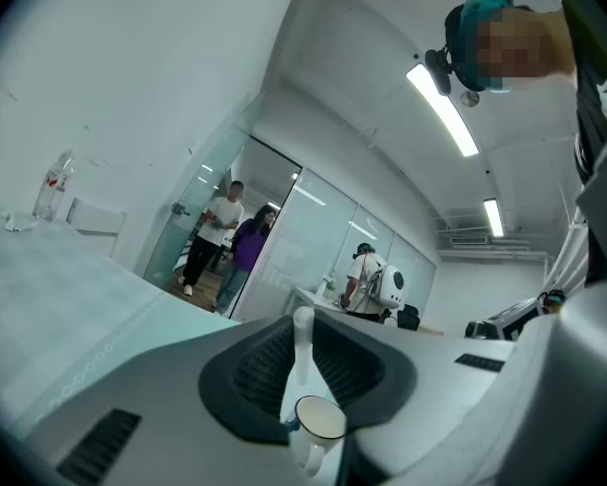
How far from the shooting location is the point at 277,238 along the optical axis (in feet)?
6.744

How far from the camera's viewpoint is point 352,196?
8.137 feet

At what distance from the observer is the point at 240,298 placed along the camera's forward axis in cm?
189.8

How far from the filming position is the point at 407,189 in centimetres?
307.3

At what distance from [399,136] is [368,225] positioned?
1.510 m

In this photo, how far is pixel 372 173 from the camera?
2.652 meters

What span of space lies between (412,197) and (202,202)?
3862 mm

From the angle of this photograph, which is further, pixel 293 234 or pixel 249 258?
pixel 293 234

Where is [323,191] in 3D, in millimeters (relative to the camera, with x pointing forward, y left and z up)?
(2296, -284, 749)

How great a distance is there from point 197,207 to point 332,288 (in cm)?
187.3

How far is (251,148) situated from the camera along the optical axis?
205.9 centimetres

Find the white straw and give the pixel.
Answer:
(301, 359)

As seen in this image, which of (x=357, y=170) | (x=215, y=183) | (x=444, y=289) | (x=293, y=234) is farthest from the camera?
(x=444, y=289)

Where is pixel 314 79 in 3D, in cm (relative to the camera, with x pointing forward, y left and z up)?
(164.5, -14.8, 224.3)

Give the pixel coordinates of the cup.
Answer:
[322, 418]

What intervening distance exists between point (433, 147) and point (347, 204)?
1671 mm

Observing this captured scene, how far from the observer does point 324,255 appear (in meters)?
2.325

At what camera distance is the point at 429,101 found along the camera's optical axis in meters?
0.990

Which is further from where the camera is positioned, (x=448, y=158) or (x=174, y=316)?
(x=448, y=158)
